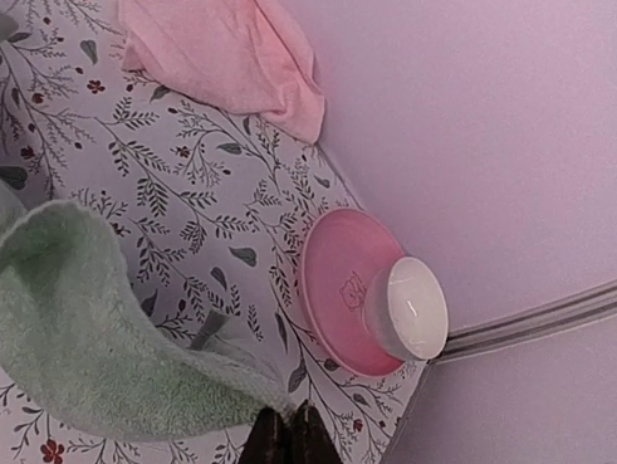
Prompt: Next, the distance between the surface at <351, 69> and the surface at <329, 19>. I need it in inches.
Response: 2.7 in

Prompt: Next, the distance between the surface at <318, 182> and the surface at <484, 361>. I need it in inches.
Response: 13.4 in

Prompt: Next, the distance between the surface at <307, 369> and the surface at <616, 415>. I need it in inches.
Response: 12.8 in

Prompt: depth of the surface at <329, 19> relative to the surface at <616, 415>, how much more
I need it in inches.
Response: 5.6 in

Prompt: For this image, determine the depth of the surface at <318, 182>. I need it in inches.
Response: 20.6 in

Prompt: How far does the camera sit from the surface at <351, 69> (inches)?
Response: 19.4 in

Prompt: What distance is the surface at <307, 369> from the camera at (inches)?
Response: 16.2 in

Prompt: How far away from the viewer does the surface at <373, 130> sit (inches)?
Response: 20.5 in

